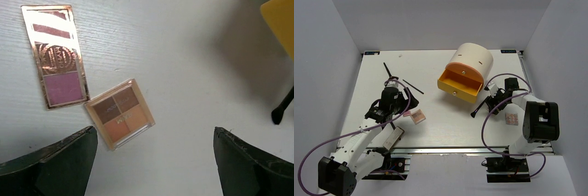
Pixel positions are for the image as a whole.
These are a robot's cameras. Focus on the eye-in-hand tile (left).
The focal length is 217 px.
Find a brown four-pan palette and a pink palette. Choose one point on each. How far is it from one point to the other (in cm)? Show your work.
Brown four-pan palette: pixel (119, 113), depth ~ 27.3 cm
Pink palette: pixel (55, 55), depth ~ 23.1 cm
Gap across the image ~ 8.8 cm
Depth gap = 27.3 - 23.1 = 4.2 cm
Distance = sqrt(gap across the image**2 + depth gap**2) = sqrt(8.8**2 + 4.2**2) = 9.8 cm
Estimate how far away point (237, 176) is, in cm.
10.1
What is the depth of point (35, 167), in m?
0.079
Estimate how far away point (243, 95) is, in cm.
37.6
